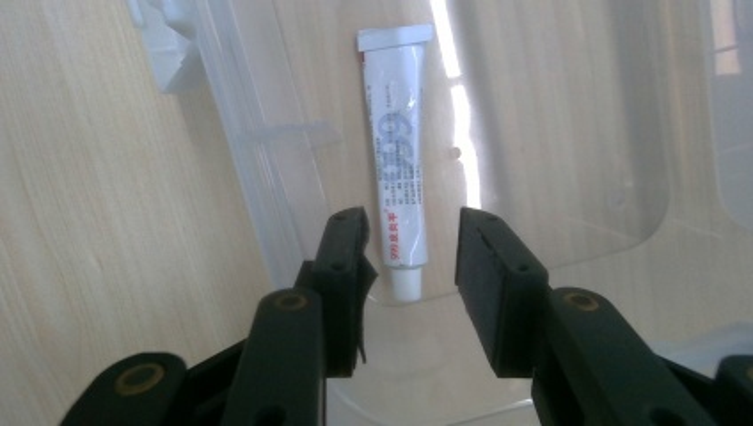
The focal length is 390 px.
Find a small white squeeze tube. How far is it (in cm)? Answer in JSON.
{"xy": [396, 151], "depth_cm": 17.6}
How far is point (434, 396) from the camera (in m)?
0.22
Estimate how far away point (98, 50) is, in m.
0.18
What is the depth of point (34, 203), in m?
0.19
